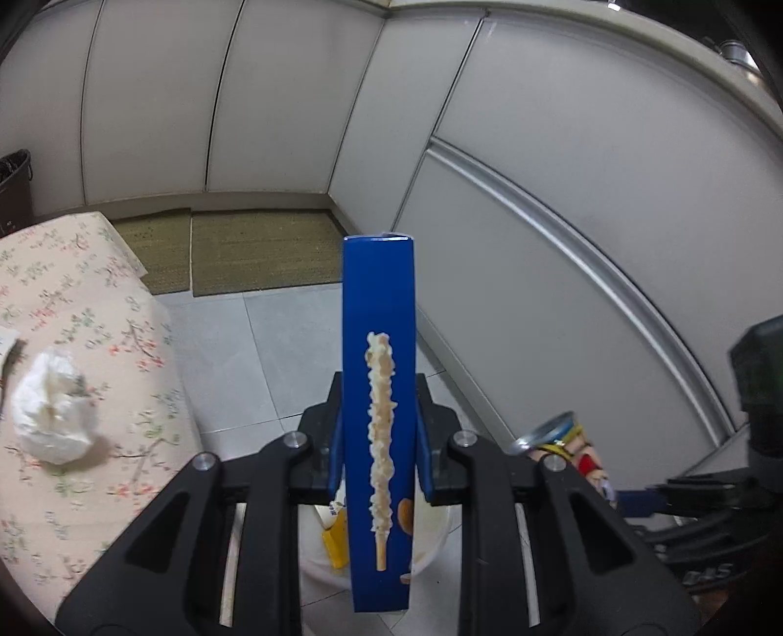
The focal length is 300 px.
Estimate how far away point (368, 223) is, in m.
0.758
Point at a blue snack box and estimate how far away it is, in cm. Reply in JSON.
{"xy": [379, 292], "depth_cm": 9.5}
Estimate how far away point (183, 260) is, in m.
0.620
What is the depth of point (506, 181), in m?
0.410
